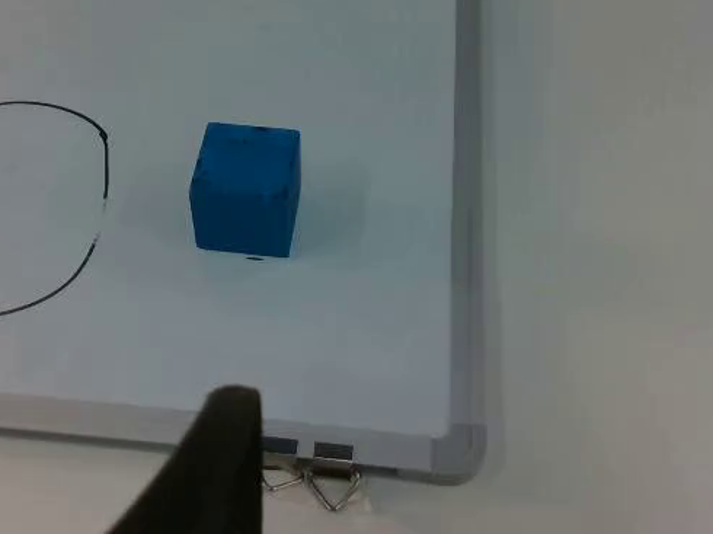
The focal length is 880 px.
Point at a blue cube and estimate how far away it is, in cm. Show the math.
Position in the image: (245, 192)
Opposite edges: (238, 252), (250, 125)
Apparent span = √((250 − 238)² + (252 − 125)²) = 128 px
Actual span ≈ 6.9 cm
Distance = focal length × actual span / apparent span = 880 × 6.9 / 128 = 47.4 cm
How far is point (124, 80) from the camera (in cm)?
57.6
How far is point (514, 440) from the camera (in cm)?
41.6
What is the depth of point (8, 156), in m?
0.535
